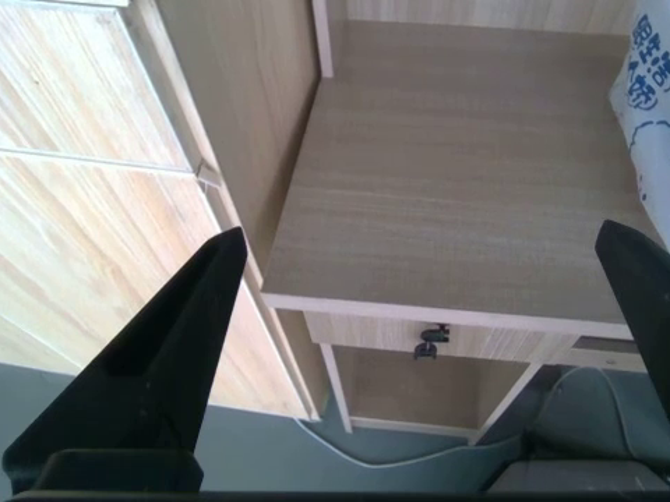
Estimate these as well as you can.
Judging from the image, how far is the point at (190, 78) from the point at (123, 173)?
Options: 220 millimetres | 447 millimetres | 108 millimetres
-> 108 millimetres
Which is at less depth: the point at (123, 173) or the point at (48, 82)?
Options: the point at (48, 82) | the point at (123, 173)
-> the point at (48, 82)
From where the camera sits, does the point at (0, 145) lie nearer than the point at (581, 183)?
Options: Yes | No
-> Yes
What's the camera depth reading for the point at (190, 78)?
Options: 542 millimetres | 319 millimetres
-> 319 millimetres
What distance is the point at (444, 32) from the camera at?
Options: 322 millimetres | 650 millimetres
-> 650 millimetres
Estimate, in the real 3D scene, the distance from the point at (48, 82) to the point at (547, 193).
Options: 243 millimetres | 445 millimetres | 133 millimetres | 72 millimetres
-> 445 millimetres
